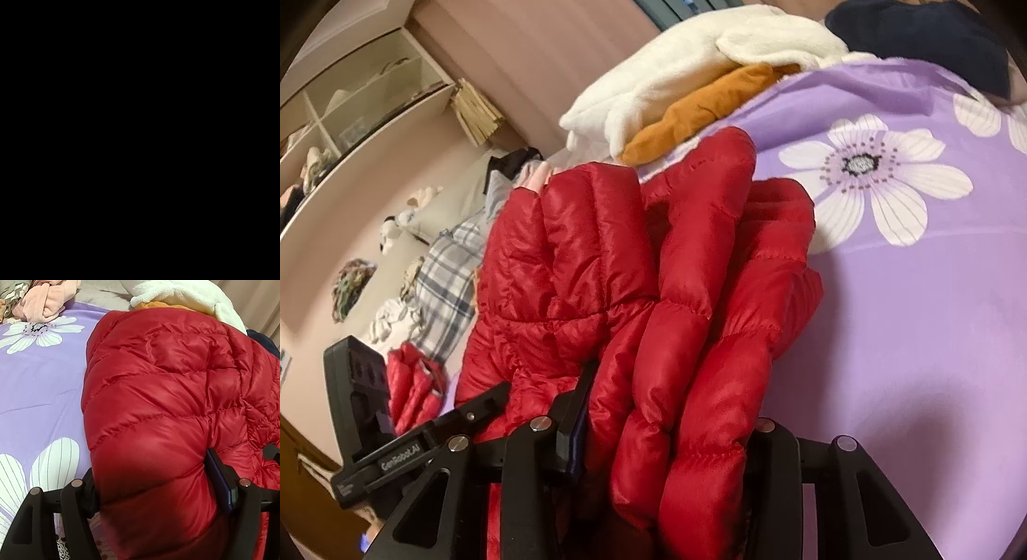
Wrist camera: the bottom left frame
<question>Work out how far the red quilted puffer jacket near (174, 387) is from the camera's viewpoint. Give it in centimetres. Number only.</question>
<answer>9.8</answer>
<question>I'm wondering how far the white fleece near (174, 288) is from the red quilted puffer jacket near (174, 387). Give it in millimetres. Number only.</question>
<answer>435</answer>
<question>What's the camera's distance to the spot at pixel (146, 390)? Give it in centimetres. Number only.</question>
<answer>9.5</answer>
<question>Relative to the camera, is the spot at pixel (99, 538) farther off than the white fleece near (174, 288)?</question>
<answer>nope</answer>
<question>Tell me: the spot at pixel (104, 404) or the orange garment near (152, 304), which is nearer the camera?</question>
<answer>spot at pixel (104, 404)</answer>
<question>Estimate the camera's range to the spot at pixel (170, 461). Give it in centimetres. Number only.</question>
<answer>8.1</answer>
